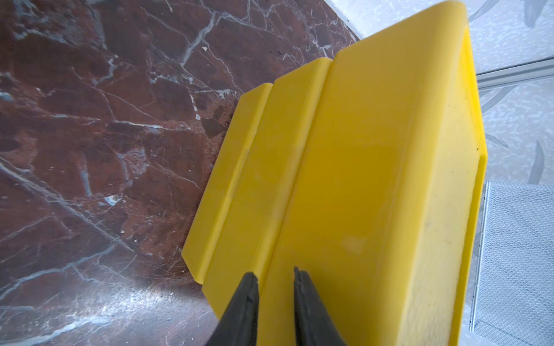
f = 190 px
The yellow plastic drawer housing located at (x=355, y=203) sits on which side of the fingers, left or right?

right

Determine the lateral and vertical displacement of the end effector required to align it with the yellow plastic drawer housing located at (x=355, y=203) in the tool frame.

right: 38 mm, up: 33 mm

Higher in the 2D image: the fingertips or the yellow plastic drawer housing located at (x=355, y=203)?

the yellow plastic drawer housing located at (x=355, y=203)

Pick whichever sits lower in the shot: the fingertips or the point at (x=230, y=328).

the point at (x=230, y=328)

